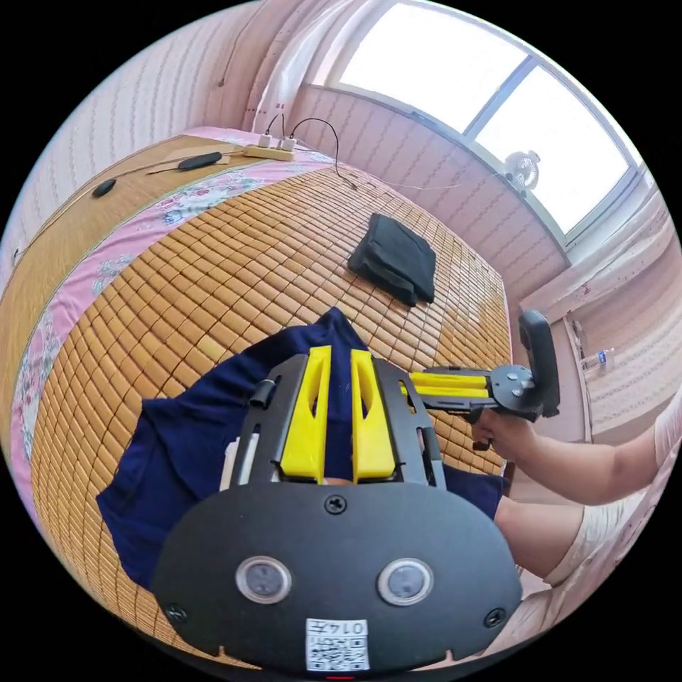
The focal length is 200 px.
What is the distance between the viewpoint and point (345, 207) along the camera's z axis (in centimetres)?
49.3

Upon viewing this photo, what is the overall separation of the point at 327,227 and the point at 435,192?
117.3 cm

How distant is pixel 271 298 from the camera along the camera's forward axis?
0.967 ft

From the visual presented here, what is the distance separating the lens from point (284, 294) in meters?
0.306

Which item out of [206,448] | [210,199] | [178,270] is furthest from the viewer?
[210,199]

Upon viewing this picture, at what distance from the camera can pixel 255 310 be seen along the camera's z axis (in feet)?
0.912

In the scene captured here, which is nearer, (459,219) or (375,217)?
(375,217)

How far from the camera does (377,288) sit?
381mm

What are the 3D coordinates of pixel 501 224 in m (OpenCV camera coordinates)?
(1.085, -0.851, 0.948)

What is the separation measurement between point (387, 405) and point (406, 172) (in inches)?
61.37

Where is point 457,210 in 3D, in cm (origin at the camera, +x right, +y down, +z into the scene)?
(77.9, -94.1, 104.4)

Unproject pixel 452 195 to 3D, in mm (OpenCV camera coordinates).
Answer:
(728, -1018, 976)

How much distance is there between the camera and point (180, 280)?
25.2 centimetres

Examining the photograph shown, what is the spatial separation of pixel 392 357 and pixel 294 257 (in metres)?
0.252

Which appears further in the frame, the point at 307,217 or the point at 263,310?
the point at 307,217

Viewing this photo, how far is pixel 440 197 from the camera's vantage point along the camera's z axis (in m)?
1.031

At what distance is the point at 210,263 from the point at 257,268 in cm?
8.6

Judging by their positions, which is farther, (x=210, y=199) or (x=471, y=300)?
(x=471, y=300)

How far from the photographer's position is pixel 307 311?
0.307 meters

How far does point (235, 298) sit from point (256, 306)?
3.6 centimetres

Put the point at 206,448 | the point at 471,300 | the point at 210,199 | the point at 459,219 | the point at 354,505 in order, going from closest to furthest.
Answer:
the point at 354,505 < the point at 206,448 < the point at 210,199 < the point at 471,300 < the point at 459,219

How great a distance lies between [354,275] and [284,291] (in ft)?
0.465

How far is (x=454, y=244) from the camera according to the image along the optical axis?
2.154 feet
